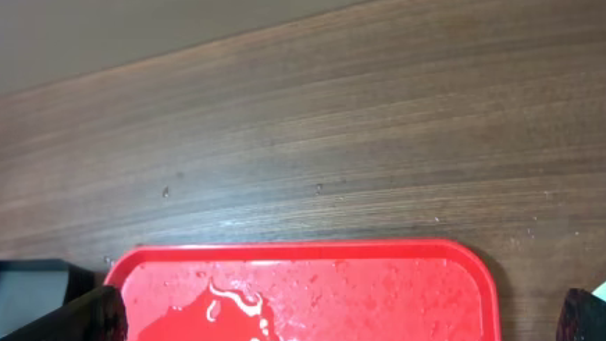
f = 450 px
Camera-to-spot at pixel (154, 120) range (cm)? 59.9 cm.
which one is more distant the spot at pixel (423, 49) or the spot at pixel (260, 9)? The spot at pixel (260, 9).
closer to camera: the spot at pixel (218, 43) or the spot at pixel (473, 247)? The spot at pixel (473, 247).
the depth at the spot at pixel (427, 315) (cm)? 37.8 cm.
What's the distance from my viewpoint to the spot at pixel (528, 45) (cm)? 41.8 cm.
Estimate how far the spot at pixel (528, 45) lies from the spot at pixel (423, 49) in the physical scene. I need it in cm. 10.5 cm.
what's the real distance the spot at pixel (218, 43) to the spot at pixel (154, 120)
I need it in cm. 13.0 cm.
